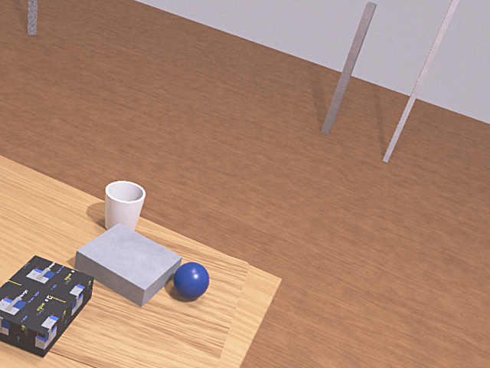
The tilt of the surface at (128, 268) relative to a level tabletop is 0°.
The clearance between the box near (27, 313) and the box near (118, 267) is 4 cm.
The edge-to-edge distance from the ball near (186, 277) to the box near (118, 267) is 1 cm.
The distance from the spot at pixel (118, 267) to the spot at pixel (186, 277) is 12 cm.
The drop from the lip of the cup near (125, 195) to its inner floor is 8 cm.
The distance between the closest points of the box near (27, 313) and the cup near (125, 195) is 18 cm.
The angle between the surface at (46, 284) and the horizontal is 0°.
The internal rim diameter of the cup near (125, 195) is 7 cm.
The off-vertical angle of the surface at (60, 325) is 0°.
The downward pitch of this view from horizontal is 29°.
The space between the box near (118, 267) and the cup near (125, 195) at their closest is 1 cm.
